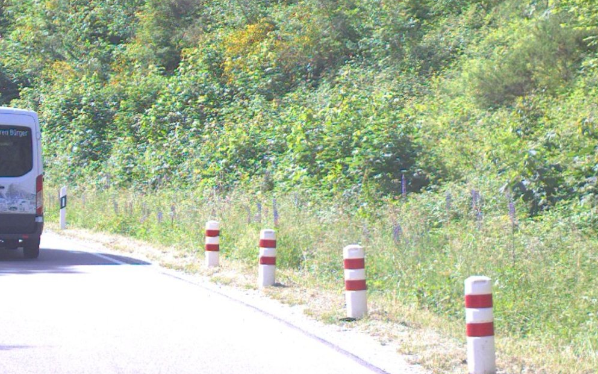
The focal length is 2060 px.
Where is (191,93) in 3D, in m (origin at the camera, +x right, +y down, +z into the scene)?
(-3.12, -2.70, 59.76)

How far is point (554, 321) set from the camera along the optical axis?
19.3 m

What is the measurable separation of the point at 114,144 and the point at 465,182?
3147cm

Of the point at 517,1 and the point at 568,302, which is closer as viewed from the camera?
the point at 568,302

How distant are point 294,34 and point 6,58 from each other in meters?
22.6

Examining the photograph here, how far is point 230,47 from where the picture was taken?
58.9 m

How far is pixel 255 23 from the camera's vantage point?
201 feet

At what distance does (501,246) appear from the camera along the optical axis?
2383 centimetres

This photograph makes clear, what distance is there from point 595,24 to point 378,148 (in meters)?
10.1

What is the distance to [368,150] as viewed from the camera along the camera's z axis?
1477 inches

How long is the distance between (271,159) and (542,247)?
2338cm

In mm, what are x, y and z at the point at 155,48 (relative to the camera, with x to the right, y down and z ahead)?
(-4665, -4474, 66996)

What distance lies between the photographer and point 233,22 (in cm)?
6458

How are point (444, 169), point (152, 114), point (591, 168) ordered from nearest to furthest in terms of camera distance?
point (591, 168) < point (444, 169) < point (152, 114)

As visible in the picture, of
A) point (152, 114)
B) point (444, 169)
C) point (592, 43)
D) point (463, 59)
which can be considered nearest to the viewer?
point (444, 169)

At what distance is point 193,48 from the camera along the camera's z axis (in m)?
65.1

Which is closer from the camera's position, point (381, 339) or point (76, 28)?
point (381, 339)

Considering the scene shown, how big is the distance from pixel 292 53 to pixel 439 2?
4.89 meters

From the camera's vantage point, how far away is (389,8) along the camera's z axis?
51860 mm

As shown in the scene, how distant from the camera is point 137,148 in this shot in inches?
2368

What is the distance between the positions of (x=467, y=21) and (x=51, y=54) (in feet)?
89.5

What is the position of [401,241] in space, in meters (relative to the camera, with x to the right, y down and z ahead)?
(1.40, 0.74, 28.33)

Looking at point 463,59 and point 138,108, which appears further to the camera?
point 138,108
